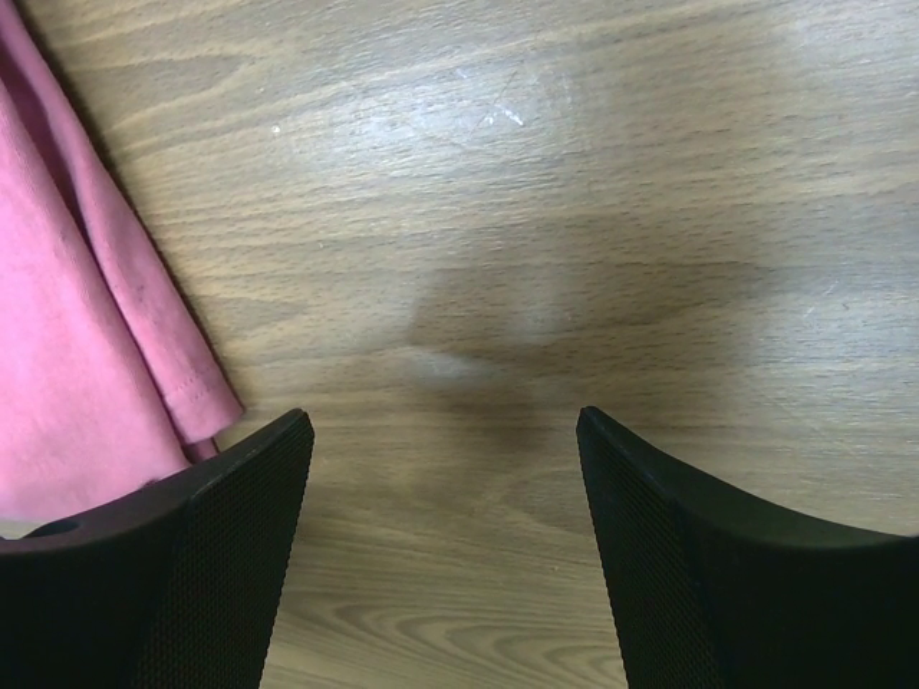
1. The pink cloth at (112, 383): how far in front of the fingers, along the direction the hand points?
The forward distance from the fingertips along the gripper's pointing direction to the pink cloth at (112, 383) is 37 mm.
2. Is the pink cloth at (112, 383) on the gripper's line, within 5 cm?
no
